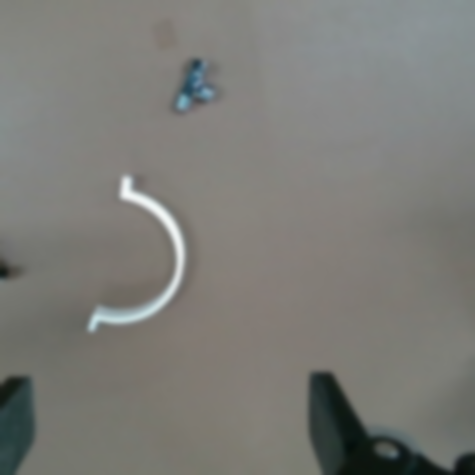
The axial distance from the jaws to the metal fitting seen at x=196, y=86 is 0.37 m.
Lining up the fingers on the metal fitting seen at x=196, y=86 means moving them 0.00 m to the right and 0.17 m up.
